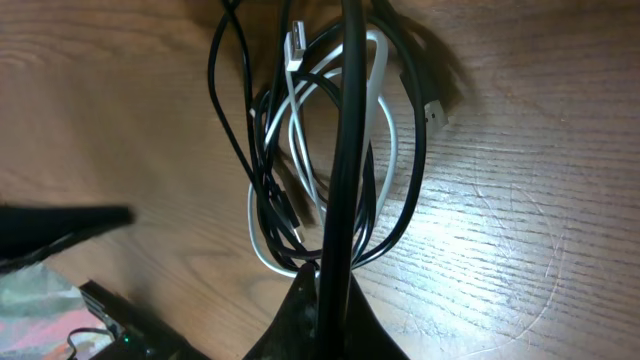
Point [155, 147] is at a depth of 0.313 m.
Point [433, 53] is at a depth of 0.153 m.
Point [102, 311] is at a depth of 0.536 m.
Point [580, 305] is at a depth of 0.157 m.
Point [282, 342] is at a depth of 0.058 m.
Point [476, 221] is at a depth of 0.170 m.
